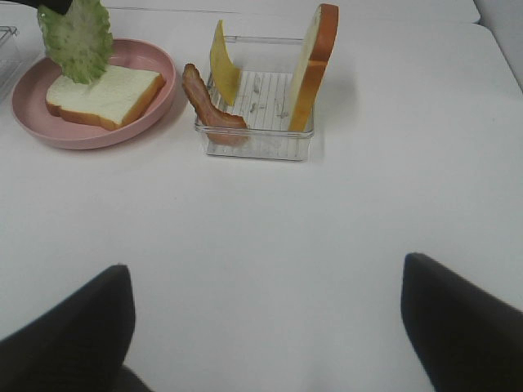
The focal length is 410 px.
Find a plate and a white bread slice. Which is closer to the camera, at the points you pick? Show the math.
Plate: pixel (131, 53), depth ≈ 59.6 cm
White bread slice: pixel (109, 102), depth ≈ 51.2 cm
Depths: 51.2 < 59.6
Closer: white bread slice
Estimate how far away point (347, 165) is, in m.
0.476
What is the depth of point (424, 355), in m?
0.108
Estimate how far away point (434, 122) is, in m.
0.520
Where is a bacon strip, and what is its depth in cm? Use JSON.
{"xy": [213, 118], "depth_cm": 46.0}
